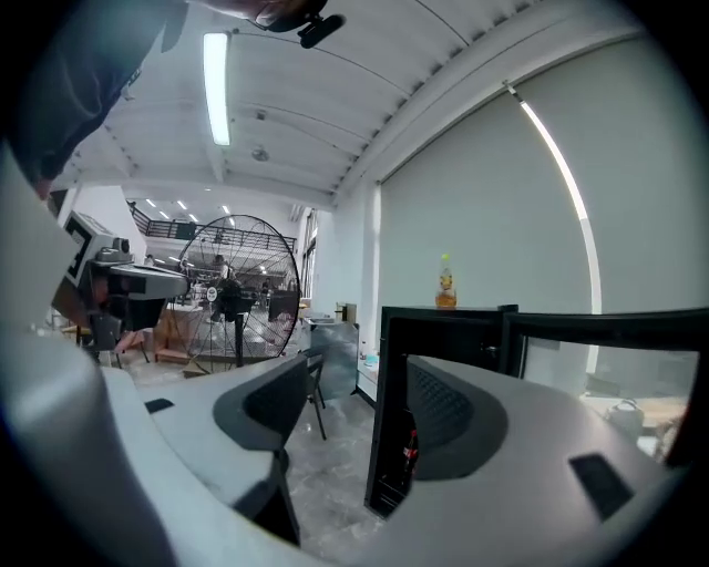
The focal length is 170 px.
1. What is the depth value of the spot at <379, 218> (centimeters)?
That's 214 centimeters.
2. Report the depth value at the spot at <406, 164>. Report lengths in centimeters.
171 centimeters.
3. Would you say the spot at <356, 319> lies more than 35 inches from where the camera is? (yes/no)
yes
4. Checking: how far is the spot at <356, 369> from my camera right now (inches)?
It's about 71 inches away.
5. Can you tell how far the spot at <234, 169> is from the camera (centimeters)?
Its depth is about 216 centimeters.
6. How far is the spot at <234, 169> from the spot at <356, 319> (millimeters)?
The distance is about 3176 millimeters.
